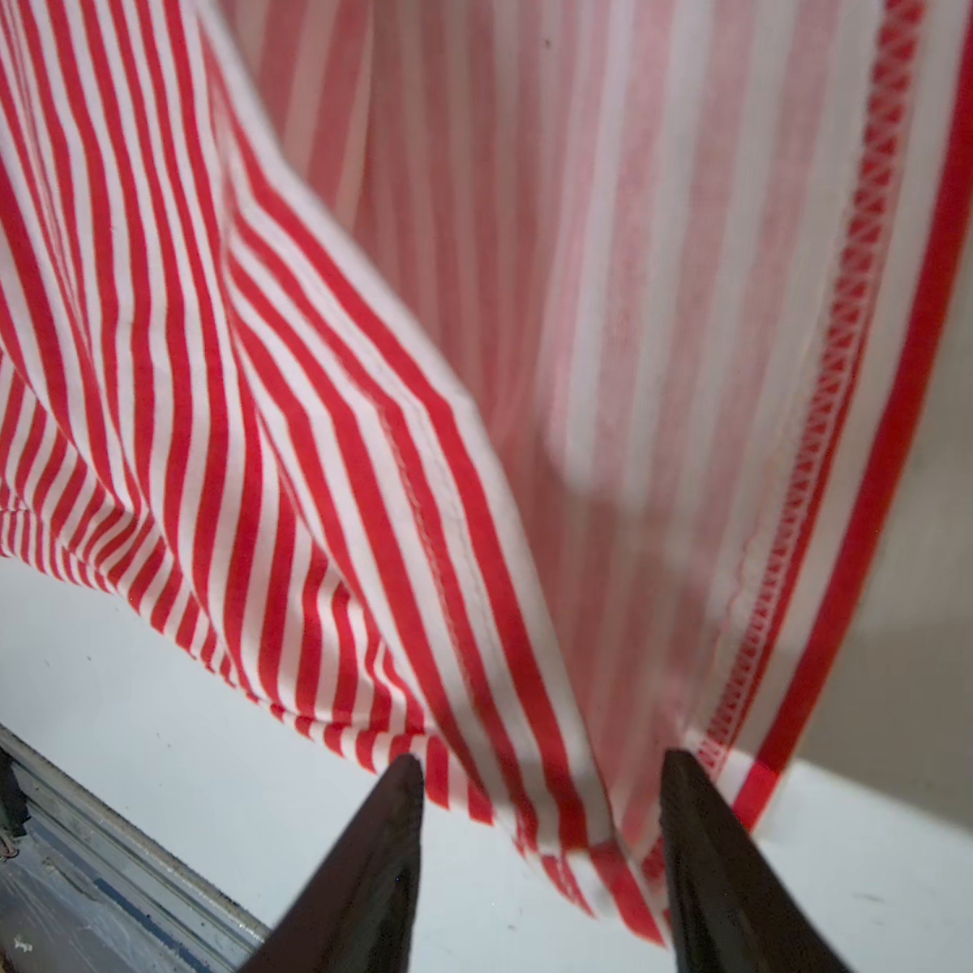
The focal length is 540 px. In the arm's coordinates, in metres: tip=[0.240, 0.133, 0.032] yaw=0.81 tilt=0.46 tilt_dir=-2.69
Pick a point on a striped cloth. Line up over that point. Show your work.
Striped cloth: pixel (206, 403)
Going straight down, the gripper lands at: (543, 765)
Gap right in the picture ~ -0.097 m
Gap up in the picture ~ 0.051 m
Picture right, in the arm's axes = (cos(yaw), sin(yaw)) = (cos(0.81), sin(0.81)) = (0.689, 0.724)
Picture up, in the arm's axes = (-sin(yaw), cos(yaw)) = (-0.724, 0.689)
Move = gap right * picture right + gap up * picture up = -0.097 * (0.689, 0.724) + 0.051 * (-0.724, 0.689) = (-0.104, -0.035) m
New position = tip + move = (0.240, 0.133) + (-0.104, -0.035) = (0.136, 0.098) m
Length of the move = sqrt((-0.104)**2 + (-0.035)**2) = 0.110 m
Lined up already (within 0.02 m)? 0.110 >= 0.02, so no
